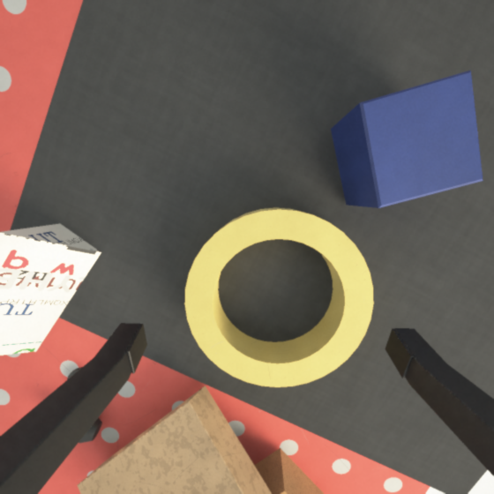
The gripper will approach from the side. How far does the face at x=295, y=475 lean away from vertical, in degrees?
0 degrees
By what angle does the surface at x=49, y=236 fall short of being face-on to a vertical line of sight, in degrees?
90 degrees
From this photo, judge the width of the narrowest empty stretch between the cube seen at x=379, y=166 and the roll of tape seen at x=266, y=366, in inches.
0.6 inches
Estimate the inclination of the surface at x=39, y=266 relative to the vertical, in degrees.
37 degrees
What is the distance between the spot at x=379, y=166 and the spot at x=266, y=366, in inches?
4.9 inches
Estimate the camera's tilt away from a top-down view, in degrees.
11 degrees
